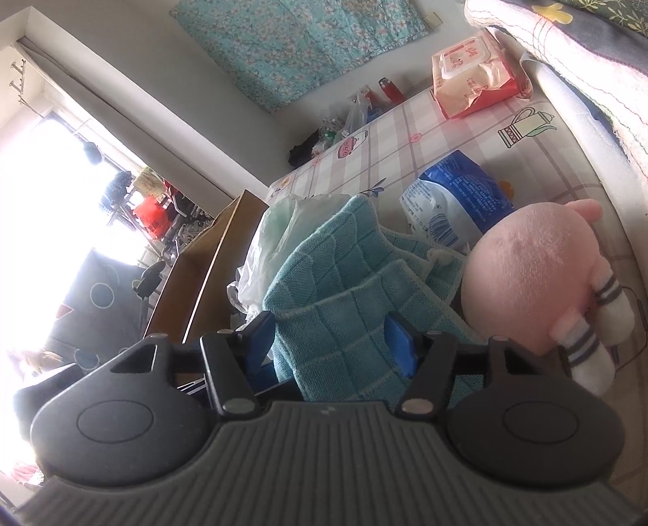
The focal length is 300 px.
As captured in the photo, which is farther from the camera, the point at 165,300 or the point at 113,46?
the point at 113,46

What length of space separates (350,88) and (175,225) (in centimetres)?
152.4

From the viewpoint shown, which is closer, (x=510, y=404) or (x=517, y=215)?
(x=510, y=404)

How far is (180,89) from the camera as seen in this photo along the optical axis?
1486 millimetres

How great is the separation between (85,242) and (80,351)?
932 mm

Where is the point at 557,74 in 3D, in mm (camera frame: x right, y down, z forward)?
(245, -185, 217)

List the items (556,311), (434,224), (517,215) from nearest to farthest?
1. (556,311)
2. (517,215)
3. (434,224)

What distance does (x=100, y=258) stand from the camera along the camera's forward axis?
2.023 m

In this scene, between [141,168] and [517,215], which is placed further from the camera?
[141,168]

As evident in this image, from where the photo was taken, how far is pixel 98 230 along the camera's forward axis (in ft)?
6.963

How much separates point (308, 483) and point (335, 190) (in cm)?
49.9

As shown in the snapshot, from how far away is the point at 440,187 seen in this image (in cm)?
25.5

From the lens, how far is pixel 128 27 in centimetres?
124.7

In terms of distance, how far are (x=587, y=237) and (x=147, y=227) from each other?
247.6 cm

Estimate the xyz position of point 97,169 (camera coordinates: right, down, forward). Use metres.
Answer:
(-2.145, -0.709, 2.151)

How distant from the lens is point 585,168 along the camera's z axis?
19.4 cm

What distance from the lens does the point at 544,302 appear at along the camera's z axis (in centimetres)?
12.2

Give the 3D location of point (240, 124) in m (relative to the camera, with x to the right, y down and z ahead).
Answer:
(-0.566, -0.773, 1.773)

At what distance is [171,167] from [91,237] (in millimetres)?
1257

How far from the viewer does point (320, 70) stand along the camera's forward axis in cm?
166.8

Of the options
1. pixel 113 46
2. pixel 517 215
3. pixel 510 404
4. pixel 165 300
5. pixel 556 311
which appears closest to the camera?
pixel 510 404

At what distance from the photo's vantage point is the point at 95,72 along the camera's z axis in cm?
117.4

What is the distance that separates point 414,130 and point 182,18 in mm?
1988
